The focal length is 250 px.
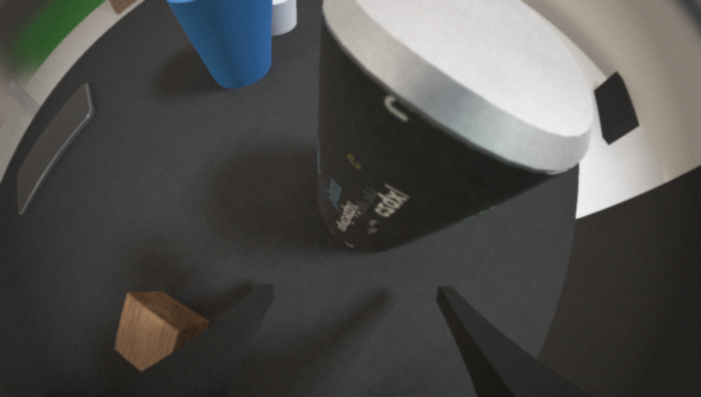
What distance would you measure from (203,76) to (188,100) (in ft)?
0.09

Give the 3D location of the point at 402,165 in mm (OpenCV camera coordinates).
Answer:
(9, -6, 41)

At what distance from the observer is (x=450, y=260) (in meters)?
0.14

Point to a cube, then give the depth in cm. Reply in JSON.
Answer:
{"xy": [154, 327], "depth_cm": 8.0}

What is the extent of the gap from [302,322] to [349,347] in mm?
29

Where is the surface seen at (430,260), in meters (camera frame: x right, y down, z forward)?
(0.048, 0.037, 0.143)

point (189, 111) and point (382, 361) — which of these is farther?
point (189, 111)

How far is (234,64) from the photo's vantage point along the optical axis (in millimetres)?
139

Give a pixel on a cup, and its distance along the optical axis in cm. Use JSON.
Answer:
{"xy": [229, 37], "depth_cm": 11.5}

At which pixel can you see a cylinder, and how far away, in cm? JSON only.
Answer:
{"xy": [283, 16], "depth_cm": 17.1}

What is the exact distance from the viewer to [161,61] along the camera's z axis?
0.550 ft

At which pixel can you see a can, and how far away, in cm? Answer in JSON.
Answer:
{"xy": [439, 114], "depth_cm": 2.8}

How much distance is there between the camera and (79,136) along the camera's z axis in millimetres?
134

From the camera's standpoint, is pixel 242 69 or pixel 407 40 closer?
pixel 407 40

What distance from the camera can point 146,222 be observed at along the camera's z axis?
12.7 centimetres

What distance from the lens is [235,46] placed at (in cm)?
12.4

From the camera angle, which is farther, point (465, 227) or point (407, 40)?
point (465, 227)

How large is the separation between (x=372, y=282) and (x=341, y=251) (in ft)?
0.08

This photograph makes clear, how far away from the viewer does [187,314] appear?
10.6cm

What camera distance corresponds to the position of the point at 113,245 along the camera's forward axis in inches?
4.63

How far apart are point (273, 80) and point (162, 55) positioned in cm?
13.7
